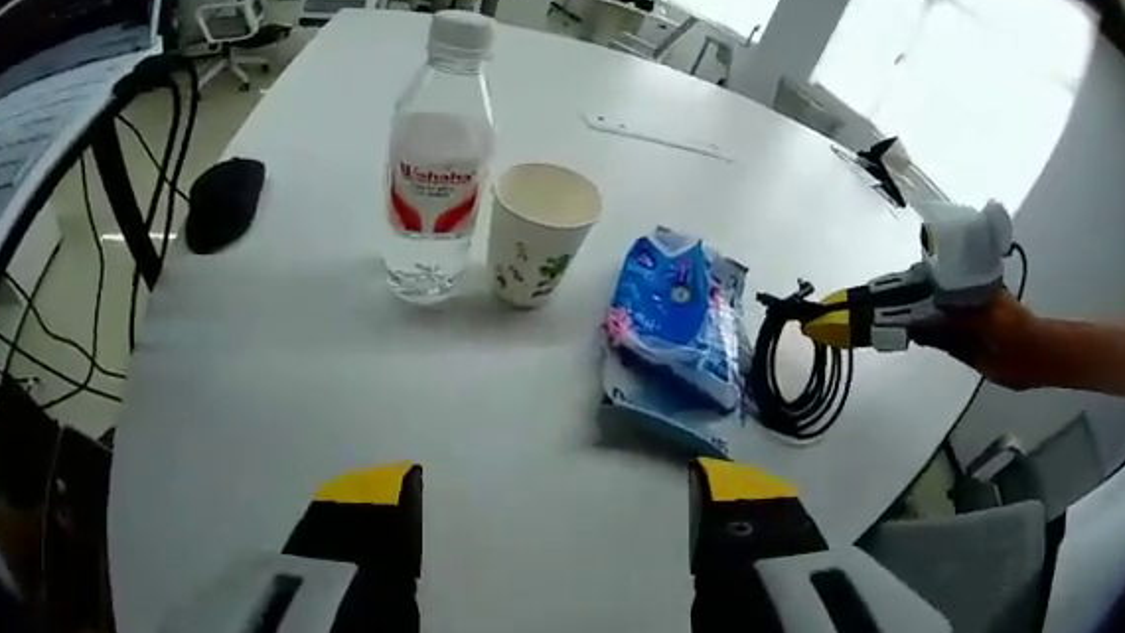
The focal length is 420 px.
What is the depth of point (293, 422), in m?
0.186
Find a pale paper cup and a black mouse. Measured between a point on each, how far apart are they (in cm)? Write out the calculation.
Pale paper cup: at (547, 206), depth ≈ 28.3 cm
Black mouse: at (225, 188), depth ≈ 24.3 cm
Gap in the image plane ≈ 25.3 cm
Depth gap = 28.3 − 24.3 = 4.0 cm
Distance = √(gap in the image plane² + depth gap²) = √(25.3² + 4.0²) = 25.6 cm
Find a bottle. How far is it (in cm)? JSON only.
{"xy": [441, 127], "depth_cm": 18.0}
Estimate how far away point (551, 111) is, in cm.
55.6
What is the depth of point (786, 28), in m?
2.525
